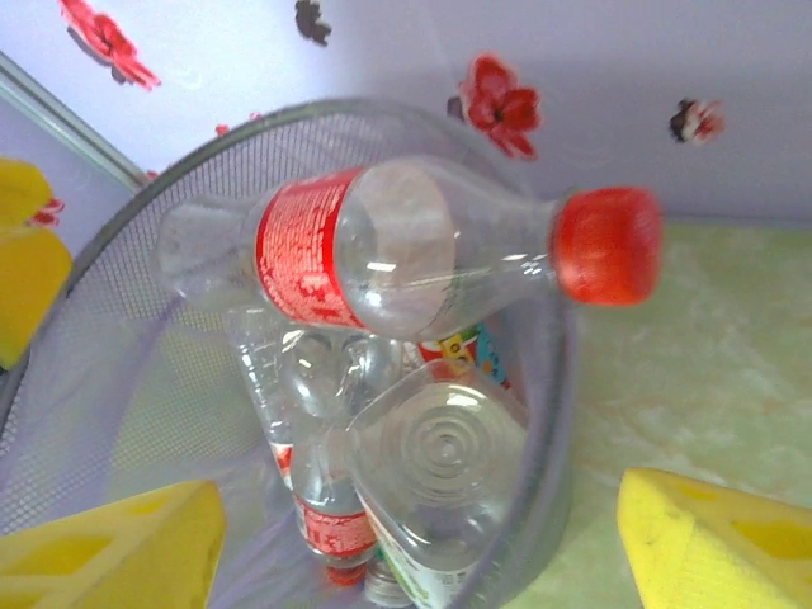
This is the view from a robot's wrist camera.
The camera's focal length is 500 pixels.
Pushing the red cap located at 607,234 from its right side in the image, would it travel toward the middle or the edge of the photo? The middle
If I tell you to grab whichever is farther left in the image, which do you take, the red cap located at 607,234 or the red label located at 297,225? The red label
